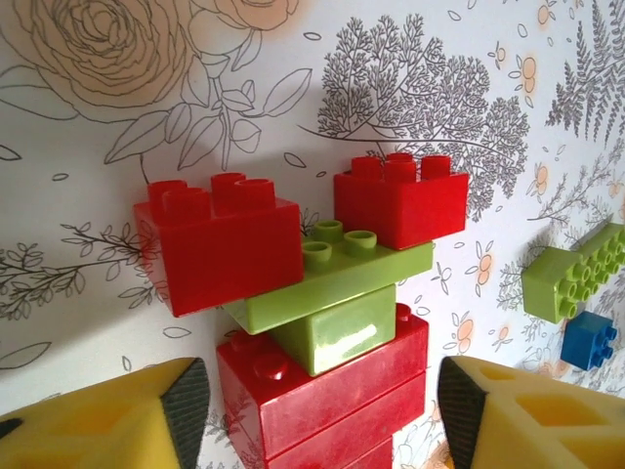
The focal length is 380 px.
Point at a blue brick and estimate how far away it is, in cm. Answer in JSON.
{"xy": [589, 334], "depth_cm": 26.8}
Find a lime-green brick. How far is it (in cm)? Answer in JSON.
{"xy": [333, 336], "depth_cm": 10.3}
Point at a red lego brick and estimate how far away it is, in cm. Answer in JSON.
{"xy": [411, 209], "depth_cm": 11.2}
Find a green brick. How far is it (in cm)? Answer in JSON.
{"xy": [348, 266], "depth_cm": 10.1}
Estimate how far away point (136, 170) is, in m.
0.097
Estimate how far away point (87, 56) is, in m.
0.086
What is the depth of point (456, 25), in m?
0.147
